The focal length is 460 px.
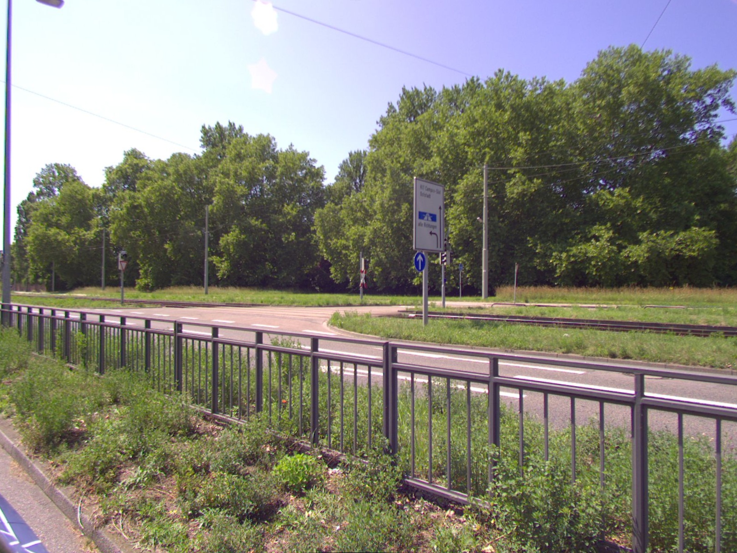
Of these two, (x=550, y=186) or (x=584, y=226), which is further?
(x=550, y=186)

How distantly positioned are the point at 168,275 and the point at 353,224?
3008 cm

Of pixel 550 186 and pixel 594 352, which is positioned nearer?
pixel 594 352

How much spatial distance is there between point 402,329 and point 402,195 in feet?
117

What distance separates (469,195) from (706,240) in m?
18.5

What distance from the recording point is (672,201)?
39915mm

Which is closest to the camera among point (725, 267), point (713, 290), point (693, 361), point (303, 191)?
point (693, 361)

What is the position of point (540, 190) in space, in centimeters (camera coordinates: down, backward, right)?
(-769, -4246, 1573)

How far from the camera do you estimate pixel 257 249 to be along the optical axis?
219 ft

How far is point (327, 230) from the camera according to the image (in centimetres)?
5404

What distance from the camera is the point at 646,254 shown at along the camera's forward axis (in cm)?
3634

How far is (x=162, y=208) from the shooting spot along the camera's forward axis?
6496cm

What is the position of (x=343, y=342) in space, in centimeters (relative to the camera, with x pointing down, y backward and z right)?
(181, -1291, -70)

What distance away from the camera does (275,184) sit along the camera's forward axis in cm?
7597

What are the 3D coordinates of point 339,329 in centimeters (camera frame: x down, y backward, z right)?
(173, -1548, -98)

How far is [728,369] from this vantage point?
8.31m

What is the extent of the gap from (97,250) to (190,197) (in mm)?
19561

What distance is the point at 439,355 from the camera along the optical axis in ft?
35.1

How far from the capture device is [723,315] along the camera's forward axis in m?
19.6

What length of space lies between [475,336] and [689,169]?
3915 cm

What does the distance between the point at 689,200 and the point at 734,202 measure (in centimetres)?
364

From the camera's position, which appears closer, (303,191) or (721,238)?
(721,238)

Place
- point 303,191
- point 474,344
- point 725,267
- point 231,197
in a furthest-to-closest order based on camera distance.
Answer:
point 303,191, point 231,197, point 725,267, point 474,344
